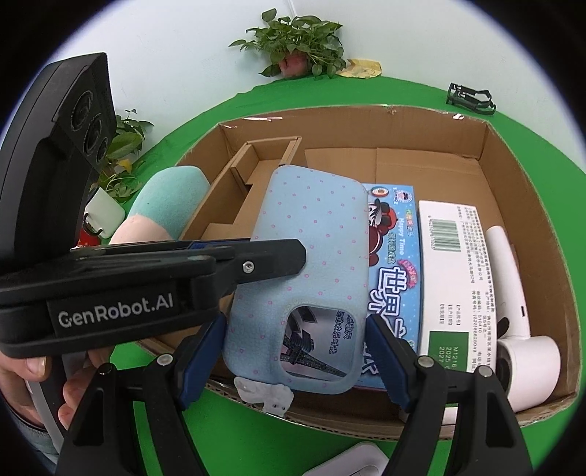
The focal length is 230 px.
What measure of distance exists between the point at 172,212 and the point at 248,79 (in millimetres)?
987

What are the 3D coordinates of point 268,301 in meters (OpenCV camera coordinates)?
(-0.014, 0.025, 0.112)

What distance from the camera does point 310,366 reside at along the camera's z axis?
12.8 centimetres

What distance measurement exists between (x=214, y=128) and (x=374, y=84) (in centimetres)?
58.4

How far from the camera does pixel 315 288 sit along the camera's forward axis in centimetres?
11.6

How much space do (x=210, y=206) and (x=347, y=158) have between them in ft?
0.66

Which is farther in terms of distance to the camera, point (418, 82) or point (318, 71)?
point (318, 71)

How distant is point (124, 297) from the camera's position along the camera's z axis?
0.129 feet

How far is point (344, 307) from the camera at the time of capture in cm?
11.2

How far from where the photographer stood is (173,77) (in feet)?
1.96

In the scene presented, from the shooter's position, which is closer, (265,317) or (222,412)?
(265,317)

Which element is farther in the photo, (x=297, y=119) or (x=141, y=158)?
(x=141, y=158)

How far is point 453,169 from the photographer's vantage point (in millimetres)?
237

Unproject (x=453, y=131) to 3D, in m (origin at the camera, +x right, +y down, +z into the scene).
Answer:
(0.221, -0.170, 0.224)

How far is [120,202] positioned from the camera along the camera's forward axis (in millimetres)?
481

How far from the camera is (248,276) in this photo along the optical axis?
0.09 m

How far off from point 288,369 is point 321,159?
0.934ft

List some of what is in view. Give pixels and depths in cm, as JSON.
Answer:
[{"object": "colourful picture box", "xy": [394, 264], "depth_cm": 15.3}, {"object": "small white charm", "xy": [265, 394], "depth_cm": 9.0}, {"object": "white carton", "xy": [457, 278], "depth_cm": 12.8}]
